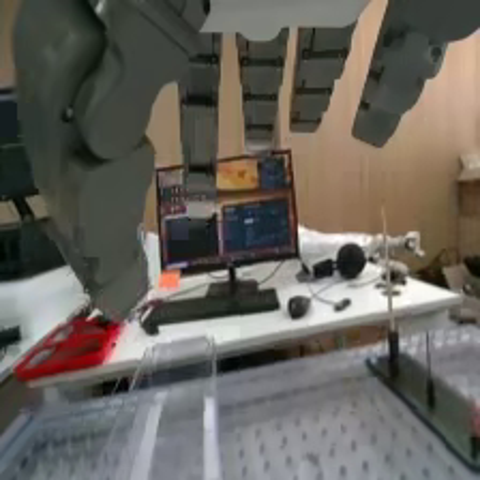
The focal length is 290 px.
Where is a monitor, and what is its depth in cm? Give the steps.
Location: (253, 213)
Edge pixels: (160, 223), (293, 204)
Size in the image = √((293 − 160)² + (223 − 204)²) = 134 px
Physical size ≈ 50.9 cm
Depth = focal length × physical size ÷ size in the image = 290 × 50.9 ÷ 134 = 110.2 cm
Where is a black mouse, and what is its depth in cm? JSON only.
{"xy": [298, 307], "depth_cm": 83.8}
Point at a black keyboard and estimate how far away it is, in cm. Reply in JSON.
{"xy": [262, 301], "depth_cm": 94.8}
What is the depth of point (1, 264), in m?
0.95
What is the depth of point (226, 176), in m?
1.12
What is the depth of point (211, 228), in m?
1.11
